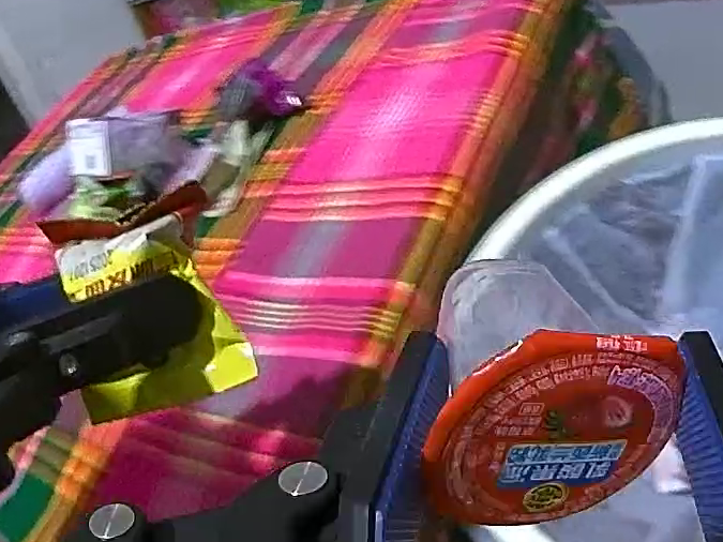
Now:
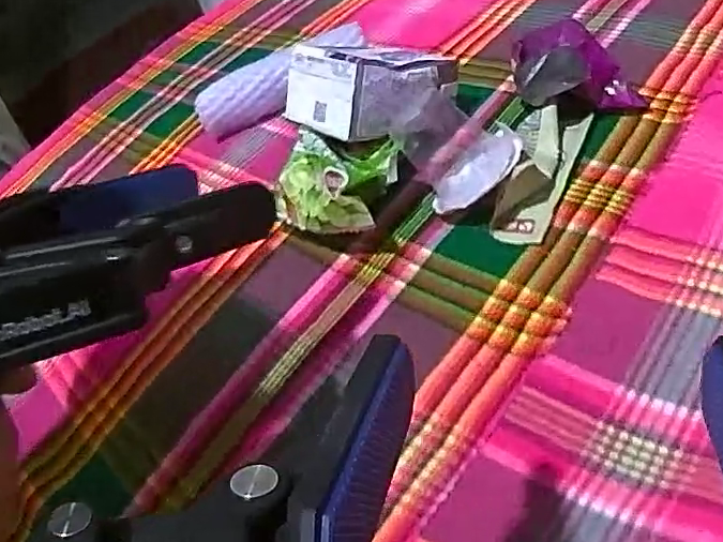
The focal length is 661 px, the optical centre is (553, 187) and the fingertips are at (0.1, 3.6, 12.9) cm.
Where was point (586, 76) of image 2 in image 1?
[259, 94]
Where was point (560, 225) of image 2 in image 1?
[247, 196]
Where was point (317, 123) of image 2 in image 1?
[89, 170]
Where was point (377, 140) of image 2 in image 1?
[129, 174]
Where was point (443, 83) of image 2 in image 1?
[171, 125]
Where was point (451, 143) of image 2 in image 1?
[172, 161]
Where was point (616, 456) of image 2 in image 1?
[265, 318]
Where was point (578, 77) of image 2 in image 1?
[253, 96]
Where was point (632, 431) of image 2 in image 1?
[275, 300]
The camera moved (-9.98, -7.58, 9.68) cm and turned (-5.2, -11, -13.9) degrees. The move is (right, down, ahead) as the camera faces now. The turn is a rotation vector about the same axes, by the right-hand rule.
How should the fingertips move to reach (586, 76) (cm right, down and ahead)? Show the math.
In image 1: (259, 94)
Lens distortion: too large to triangulate
Depth by eye ≈ 29.7 cm
Right of the camera = (x − centre x) × depth ÷ focal length = (586 − 553) × 29.7 ÷ 661 = 1.5 cm
Down from the camera = (y − centre y) × depth ÷ focal length = (76 − 187) × 29.7 ÷ 661 = -5.0 cm
From the fingertips = (right, down, depth) − fingertips = (1.5, -5.0, 29.7) − (0.1, 3.6, 12.9) = (1.4, -8.6, 16.8) cm
Between the fingers? no
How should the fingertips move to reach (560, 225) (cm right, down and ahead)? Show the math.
In image 1: (247, 196)
Lens distortion: too large to triangulate
Depth by eye ≈ 26.9 cm
Right of the camera = (x − centre x) × depth ÷ focal length = (560 − 553) × 26.9 ÷ 661 = 0.3 cm
Down from the camera = (y − centre y) × depth ÷ focal length = (225 − 187) × 26.9 ÷ 661 = 1.5 cm
From the fingertips = (right, down, depth) − fingertips = (0.3, 1.5, 26.9) − (0.1, 3.6, 12.9) = (0.2, -2.1, 14.0) cm
Between the fingers? no
